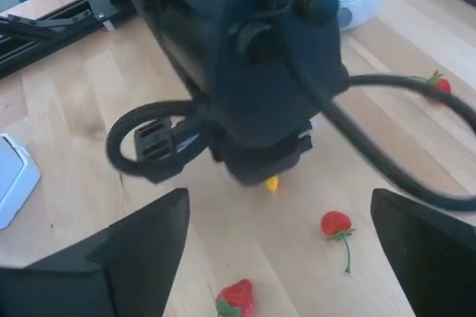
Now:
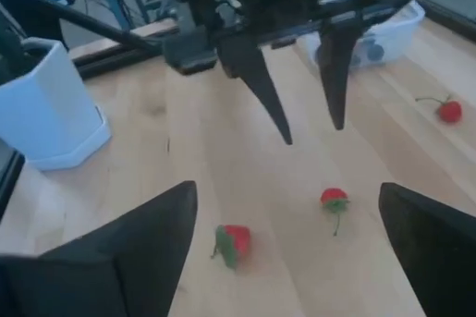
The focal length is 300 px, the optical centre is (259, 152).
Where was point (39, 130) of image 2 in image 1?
out of view
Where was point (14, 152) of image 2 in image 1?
out of view
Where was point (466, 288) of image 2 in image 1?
on the gripper
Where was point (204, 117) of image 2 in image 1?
hidden
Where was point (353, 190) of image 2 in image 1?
[353, 209]
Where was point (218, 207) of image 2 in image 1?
[205, 256]
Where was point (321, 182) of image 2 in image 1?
[318, 203]
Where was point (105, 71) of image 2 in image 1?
[2, 74]
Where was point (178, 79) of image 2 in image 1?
[107, 77]
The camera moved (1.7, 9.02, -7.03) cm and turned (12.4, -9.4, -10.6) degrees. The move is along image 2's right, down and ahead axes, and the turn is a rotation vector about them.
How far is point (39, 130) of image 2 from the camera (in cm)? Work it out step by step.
Match in image 1: out of view, so can't triangulate
Depth by eye ≈ 37.6 cm
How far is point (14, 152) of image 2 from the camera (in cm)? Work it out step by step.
Match in image 1: out of view, so can't triangulate
Depth by eye ≈ 46.9 cm
